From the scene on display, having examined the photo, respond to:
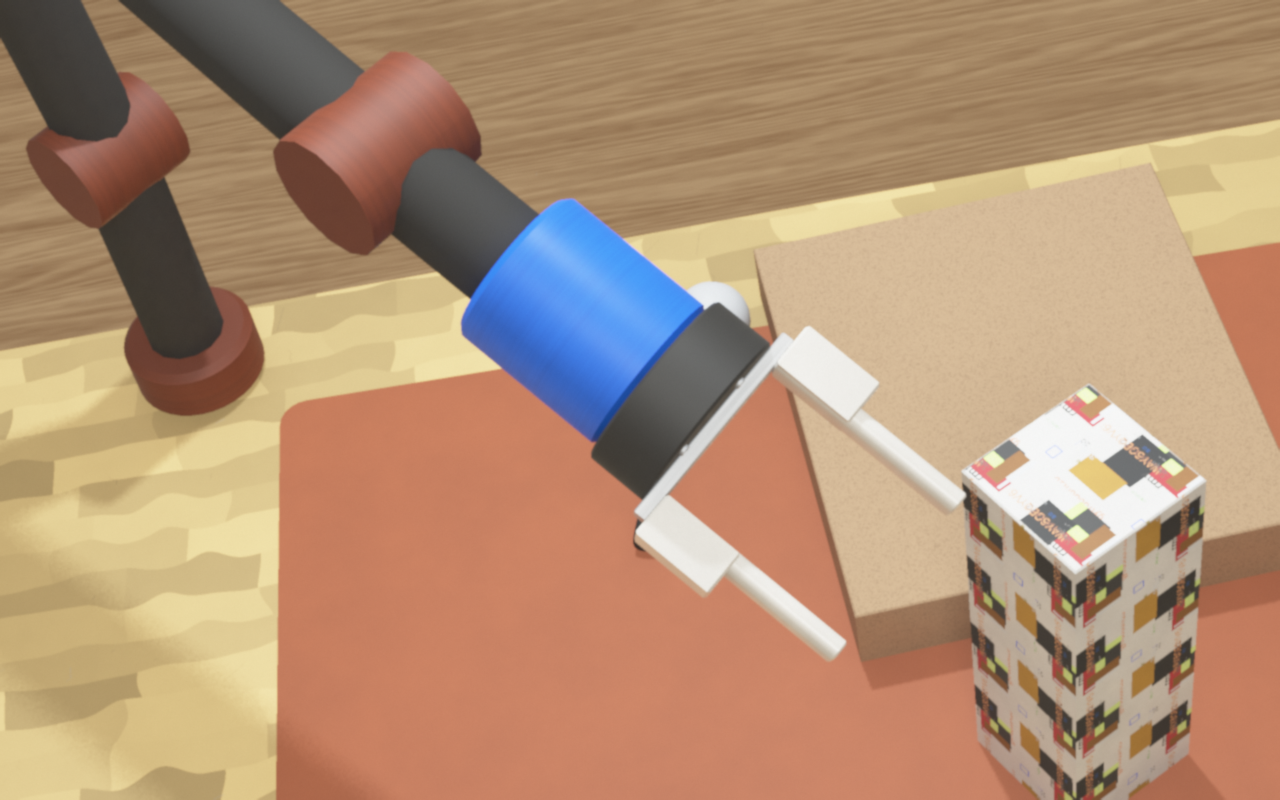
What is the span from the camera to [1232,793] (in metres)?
1.102

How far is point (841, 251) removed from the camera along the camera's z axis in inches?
51.20

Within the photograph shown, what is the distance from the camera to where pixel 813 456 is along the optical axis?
121.2 cm

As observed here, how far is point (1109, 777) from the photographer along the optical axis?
42.49 inches

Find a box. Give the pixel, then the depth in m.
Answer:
(1083, 601), 0.958 m

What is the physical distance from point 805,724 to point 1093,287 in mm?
286

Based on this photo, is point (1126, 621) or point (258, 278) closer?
point (1126, 621)

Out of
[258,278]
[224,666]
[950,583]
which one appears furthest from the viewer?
[258,278]

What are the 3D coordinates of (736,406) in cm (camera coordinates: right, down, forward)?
(3.8, 0.3, 93.3)

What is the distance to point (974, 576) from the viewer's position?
1.030m

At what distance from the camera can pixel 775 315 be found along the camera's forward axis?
127.7 cm

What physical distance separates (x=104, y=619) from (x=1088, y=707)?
1.745ft

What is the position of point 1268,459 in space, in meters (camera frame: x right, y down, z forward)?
(0.308, 0.029, 1.171)

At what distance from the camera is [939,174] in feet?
7.354

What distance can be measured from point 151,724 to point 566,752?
0.217 meters

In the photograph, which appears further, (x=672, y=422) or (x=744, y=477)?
(x=744, y=477)

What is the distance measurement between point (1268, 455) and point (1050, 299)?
149 millimetres

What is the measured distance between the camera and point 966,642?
46.28 inches
